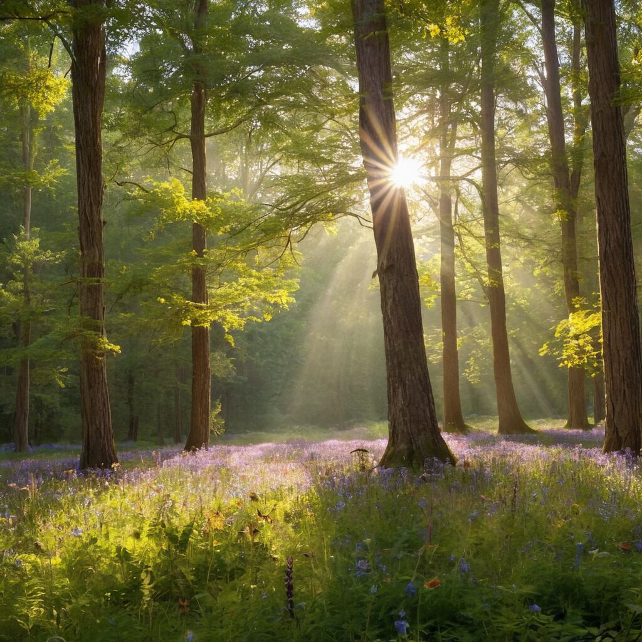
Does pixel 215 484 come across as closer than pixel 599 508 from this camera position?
No

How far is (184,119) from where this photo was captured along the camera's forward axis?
1755cm

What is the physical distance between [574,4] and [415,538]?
10734mm

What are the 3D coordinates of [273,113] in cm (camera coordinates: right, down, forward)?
(-122, -527, 1507)

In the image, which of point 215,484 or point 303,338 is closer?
point 215,484

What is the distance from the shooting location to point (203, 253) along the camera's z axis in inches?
563

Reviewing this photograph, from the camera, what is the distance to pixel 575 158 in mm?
17078

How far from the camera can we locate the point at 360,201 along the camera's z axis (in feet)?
39.7

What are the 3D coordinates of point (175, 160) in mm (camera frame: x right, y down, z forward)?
(-4643, -5145, 19000)

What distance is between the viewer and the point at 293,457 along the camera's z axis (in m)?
11.7

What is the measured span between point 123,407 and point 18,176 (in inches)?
1045

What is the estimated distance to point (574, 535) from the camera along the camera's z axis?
13.5 feet

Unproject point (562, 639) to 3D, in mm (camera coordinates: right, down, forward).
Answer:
(1068, 1408, 2623)

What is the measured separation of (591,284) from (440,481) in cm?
2502

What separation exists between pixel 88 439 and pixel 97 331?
78.4 inches

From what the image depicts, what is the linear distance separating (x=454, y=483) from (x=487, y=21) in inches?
551

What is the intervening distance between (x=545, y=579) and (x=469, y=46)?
1592cm

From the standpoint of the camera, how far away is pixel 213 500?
19.2 feet

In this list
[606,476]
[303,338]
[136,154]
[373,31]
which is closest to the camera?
[606,476]

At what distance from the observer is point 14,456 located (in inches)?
864

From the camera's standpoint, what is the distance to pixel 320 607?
3002 millimetres

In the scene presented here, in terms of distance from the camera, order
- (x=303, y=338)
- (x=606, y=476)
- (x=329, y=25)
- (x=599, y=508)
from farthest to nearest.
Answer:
(x=303, y=338)
(x=329, y=25)
(x=606, y=476)
(x=599, y=508)

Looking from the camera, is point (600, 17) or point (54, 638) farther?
point (600, 17)
